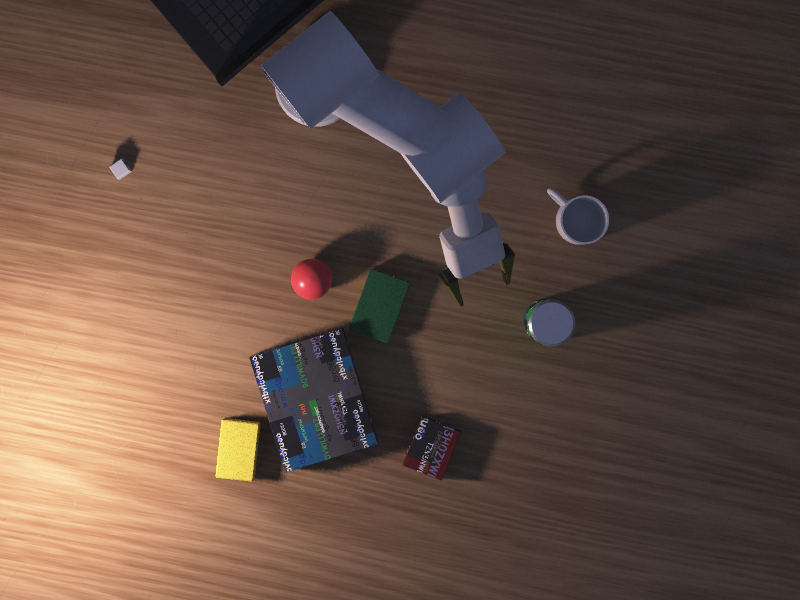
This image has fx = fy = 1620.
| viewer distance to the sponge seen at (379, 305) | 2.6 meters |
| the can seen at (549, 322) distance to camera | 2.6 meters |
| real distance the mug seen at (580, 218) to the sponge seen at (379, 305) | 0.4 meters |
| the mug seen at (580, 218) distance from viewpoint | 2.7 meters |
